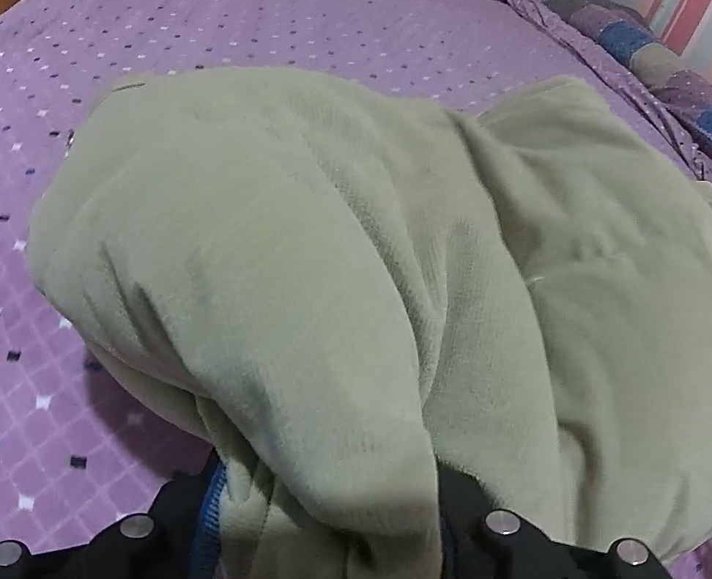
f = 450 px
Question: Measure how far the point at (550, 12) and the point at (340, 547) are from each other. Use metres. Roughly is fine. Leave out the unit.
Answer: 1.64

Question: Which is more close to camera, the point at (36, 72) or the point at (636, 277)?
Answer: point at (636, 277)

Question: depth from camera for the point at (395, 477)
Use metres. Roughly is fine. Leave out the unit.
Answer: 0.08

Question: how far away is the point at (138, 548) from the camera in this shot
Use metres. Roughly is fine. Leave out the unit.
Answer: 0.06

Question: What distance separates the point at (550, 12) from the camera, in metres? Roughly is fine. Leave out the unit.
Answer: 1.21

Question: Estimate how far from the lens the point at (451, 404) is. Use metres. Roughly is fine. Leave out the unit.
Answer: 0.13

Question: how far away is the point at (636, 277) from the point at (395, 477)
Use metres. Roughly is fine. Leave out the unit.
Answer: 0.15

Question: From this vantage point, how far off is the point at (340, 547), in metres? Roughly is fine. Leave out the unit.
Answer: 0.08

